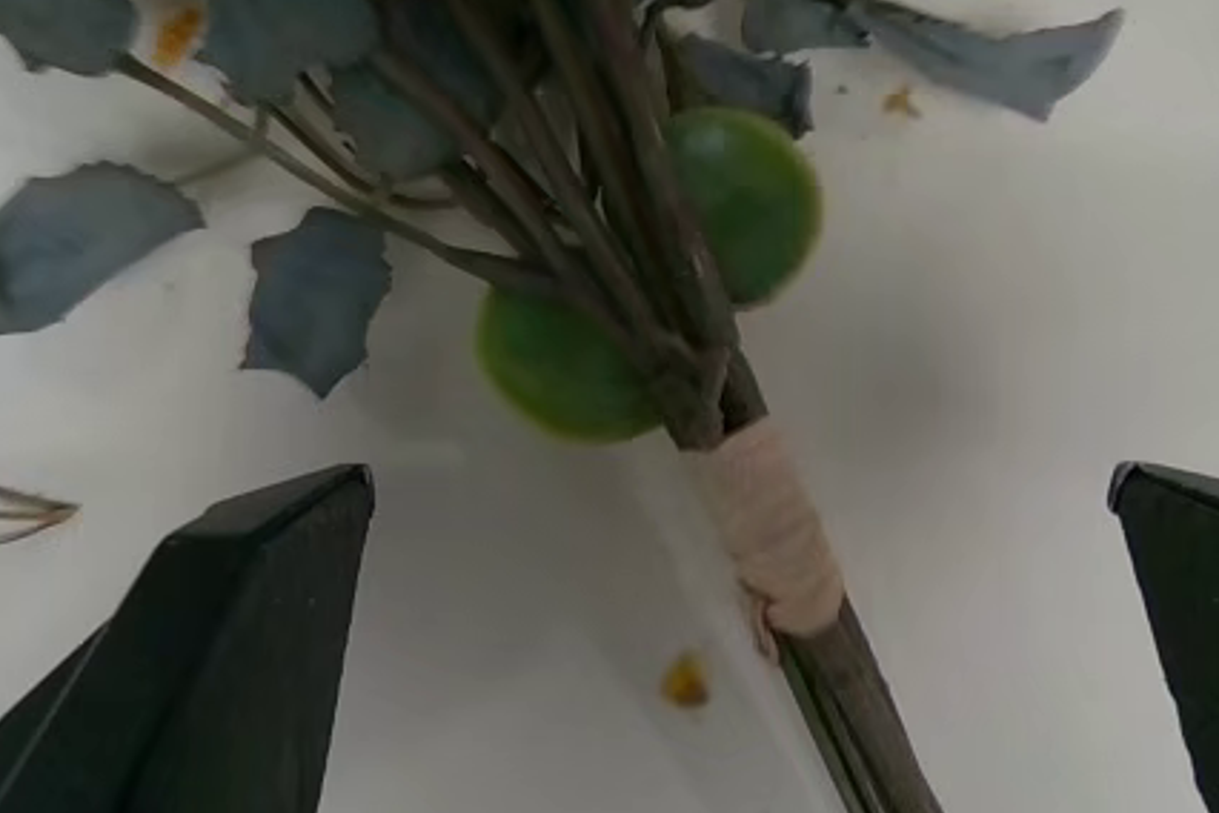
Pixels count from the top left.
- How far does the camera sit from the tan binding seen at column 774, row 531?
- Estimated at 13.2cm.
